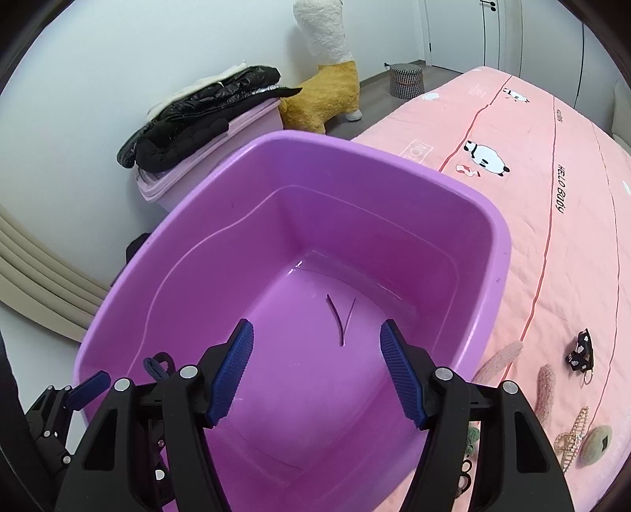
Q: What's the distance from my viewpoint to the checked basket at [406, 81]? I need it in cm.
A: 127.7 centimeters
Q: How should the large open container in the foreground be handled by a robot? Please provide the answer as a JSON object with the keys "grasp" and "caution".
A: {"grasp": "Grip the rim firmly and lift with support on opposite sides.", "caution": "Keep it level so that the items inside do not slide or fall out."}
Q: Determine the distance from the point at [119, 192] to the checked basket at [406, 81]. I need it in cm.
A: 199.3 centimeters
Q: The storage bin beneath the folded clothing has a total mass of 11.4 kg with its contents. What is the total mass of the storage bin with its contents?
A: The total mass of the storage bin with its contents is 11.4 kg.
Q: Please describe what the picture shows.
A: A dual-gripper view shows a large purple plastic tub beside a pink bedspread with small accessories on it, with a storage bin topped by folded dark clothing behind the tub.
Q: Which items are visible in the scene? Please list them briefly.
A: Purple tub, thin dark item, storage bin, dark clothing, pink bedspread, hair accessories, plush object, basket
Q: The point at [327, 79] vs the point at [408, 279]: is the first one farther from the camera? Reply YES or NO.
A: YES
